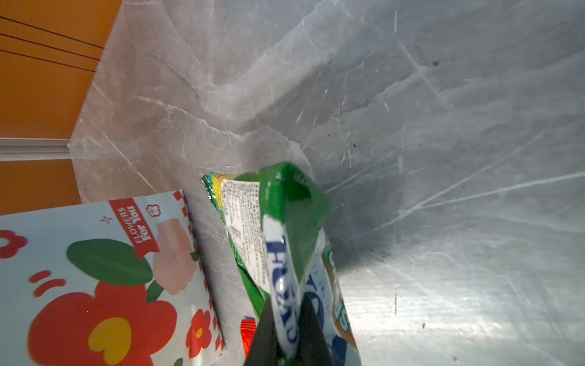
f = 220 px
Guess how far point x=531, y=303 is from the lens.
A) 0.076 meters
B) 0.119 meters
Answer: B
For this image, determine the depth of point x=235, y=63.
A) 0.221 meters
B) 0.413 meters
C) 0.770 meters
D) 0.118 meters
Answer: A
Point x=102, y=63 is how far from the camera?
A) 0.633 meters
B) 0.181 meters
C) 0.275 meters
D) 0.417 meters
Answer: D
